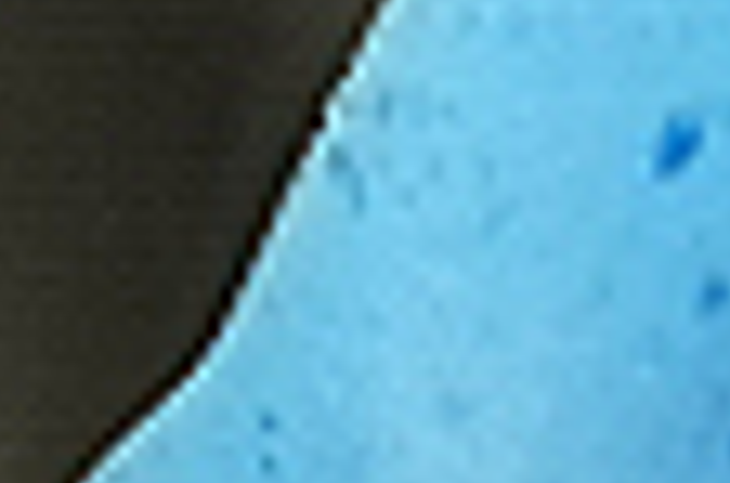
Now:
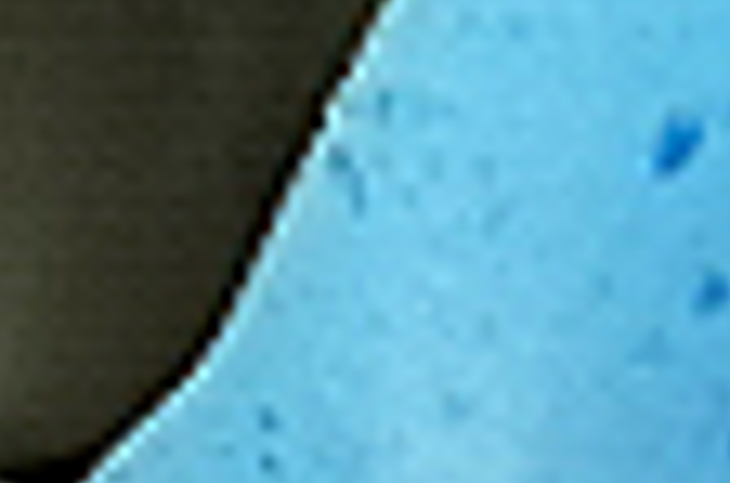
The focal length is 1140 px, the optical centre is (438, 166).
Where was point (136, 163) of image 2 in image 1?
[121, 367]
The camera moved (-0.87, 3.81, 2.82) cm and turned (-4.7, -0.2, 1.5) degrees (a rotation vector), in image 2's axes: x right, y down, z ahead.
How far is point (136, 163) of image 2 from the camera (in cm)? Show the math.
Match in image 1: (121, 367)
Lens distortion: small
Corrected for the turn = (121, 367) rotated by (4.7, 0.2, -1.5) degrees = (133, 280)
Shift in y = 280 - 163 = 117 px
Pixels from centre = 280 - 166 = 114 px
Depth = (focal length × move down - pixels from centre × move ahead) / shift = (1140 × 3.81 - 114 × 2.82) / 117 = (4343.4 - 321.48) / 117 = 4021.92 / 117 = 34.4 cm
